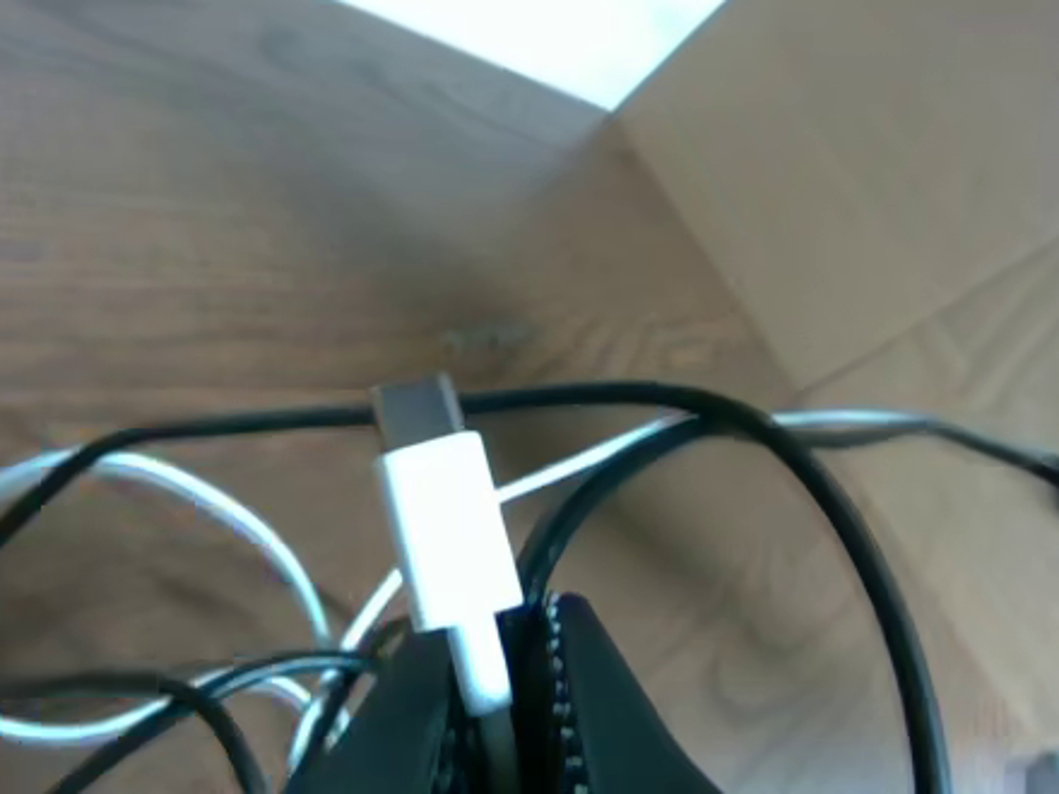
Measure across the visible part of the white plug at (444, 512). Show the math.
Actual size ~ 3.5 cm
Edge pixels: (414, 384), (491, 712)
Size in pixels = sqrt((491 - 414)**2 + (712 - 384)**2) = 337 px
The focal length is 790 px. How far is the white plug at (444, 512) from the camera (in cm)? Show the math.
Depth = focal length * actual size / size in pixels = 790 * 3.5 / 337 = 8.2 cm
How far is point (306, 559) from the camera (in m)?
0.296
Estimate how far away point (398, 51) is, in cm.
61.8
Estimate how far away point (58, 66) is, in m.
0.348
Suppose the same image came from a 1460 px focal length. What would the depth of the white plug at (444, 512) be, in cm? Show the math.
Depth = focal length * actual size / size in pixels = 1460 * 3.5 / 337 = 15.2 cm
